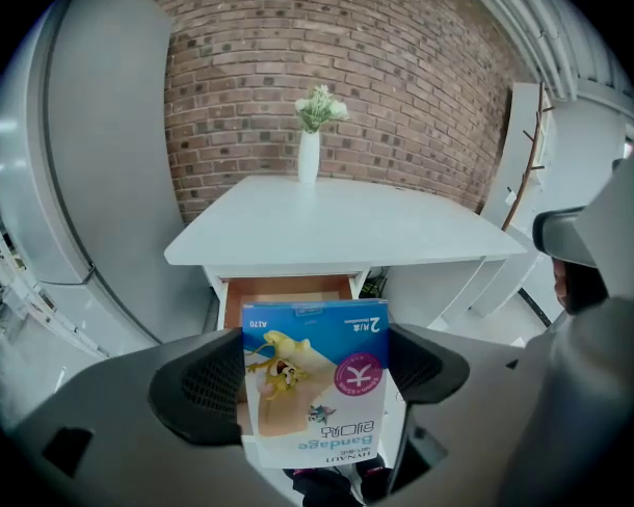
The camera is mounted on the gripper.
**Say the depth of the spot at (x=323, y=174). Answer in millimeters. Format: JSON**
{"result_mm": 695}

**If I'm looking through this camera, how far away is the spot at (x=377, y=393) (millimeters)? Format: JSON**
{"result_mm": 69}

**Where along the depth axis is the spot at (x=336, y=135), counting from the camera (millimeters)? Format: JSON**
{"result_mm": 596}

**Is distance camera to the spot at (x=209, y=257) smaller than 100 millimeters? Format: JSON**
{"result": false}

